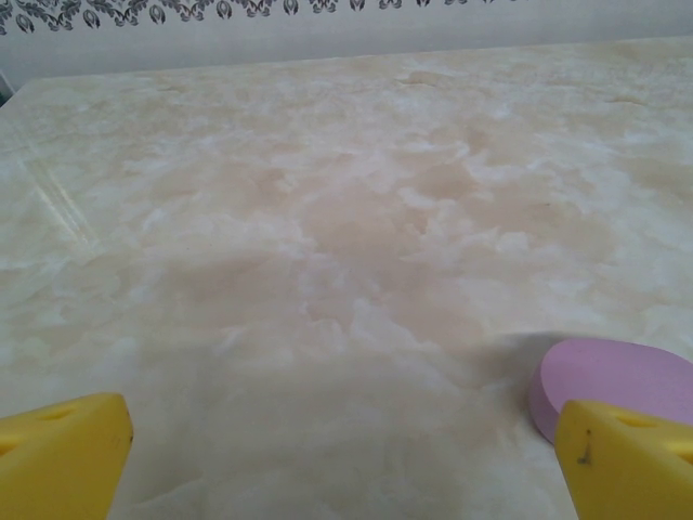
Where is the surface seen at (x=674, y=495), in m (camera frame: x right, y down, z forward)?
(0.048, 0.034, 0.061)

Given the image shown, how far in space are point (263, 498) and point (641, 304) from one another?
18.6cm

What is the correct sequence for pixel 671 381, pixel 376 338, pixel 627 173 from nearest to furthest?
1. pixel 671 381
2. pixel 376 338
3. pixel 627 173

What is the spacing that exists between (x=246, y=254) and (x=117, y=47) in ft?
1.000

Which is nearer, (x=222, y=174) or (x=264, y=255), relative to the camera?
(x=264, y=255)

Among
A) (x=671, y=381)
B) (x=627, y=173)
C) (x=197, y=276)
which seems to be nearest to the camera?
(x=671, y=381)

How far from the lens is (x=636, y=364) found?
0.149 m

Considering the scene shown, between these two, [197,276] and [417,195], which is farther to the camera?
[417,195]

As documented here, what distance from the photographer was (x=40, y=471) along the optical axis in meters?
0.066

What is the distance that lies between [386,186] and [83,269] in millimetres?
179

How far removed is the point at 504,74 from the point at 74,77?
0.397 meters

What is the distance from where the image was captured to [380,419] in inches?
6.55

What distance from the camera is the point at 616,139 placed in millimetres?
289

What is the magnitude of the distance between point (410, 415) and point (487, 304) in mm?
67

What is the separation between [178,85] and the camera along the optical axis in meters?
0.378

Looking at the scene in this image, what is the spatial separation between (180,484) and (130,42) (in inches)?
15.79

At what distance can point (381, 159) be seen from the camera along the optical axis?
0.285m

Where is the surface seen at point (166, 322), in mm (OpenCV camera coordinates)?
(-83, 28, 203)

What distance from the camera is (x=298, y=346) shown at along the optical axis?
0.626ft

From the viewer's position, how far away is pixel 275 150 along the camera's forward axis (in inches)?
11.75

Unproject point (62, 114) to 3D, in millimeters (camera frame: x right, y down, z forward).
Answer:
(-232, -125, 353)

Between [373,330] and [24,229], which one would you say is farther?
[24,229]

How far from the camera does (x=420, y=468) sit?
6.04 inches
